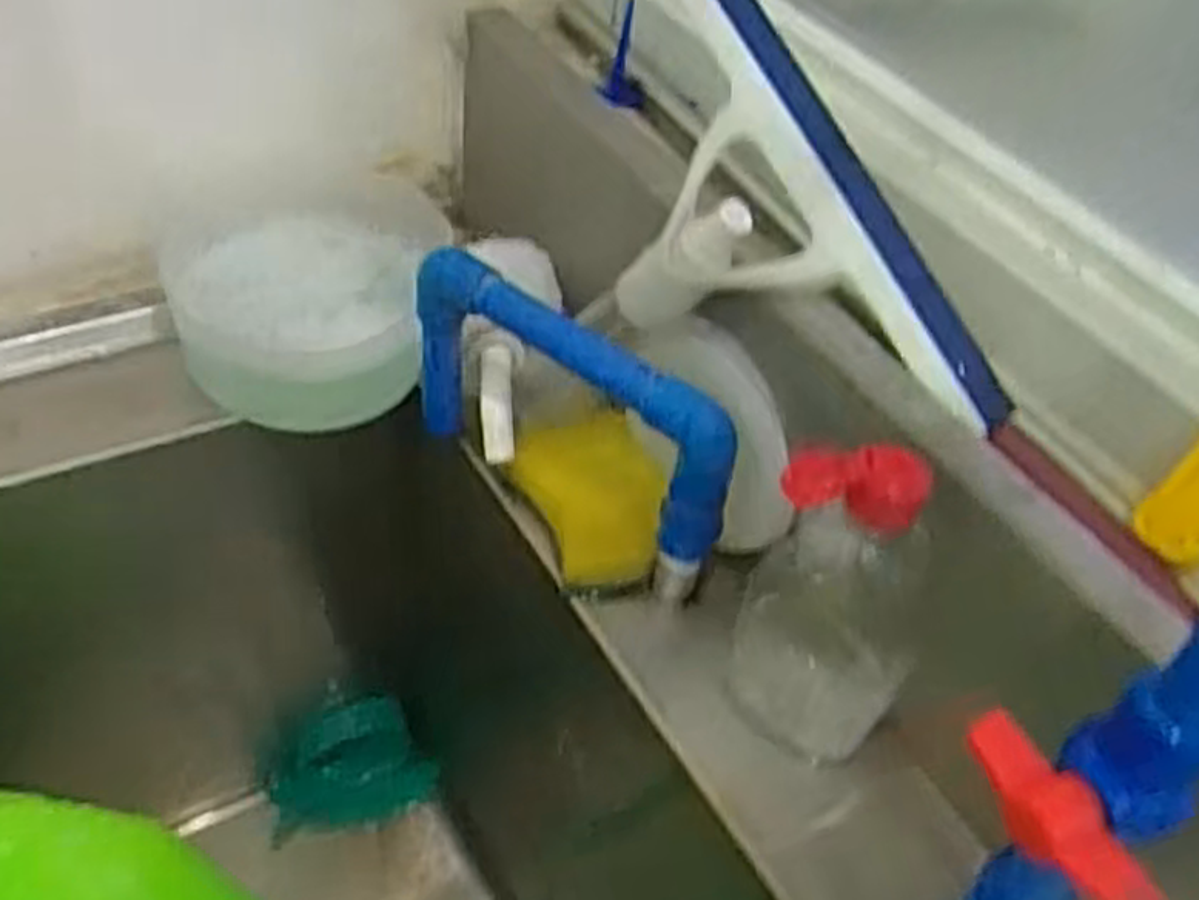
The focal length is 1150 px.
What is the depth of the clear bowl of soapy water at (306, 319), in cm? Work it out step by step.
Opposite edges: (163, 243), (452, 241)
Real span ≈ 15.7 cm
Span in pixels = √((452 - 163)² + (243 - 241)²) = 289 px
Distance from the camera = focal length · real span / span in pixels = 1150 · 15.7 / 289 = 62.5 cm
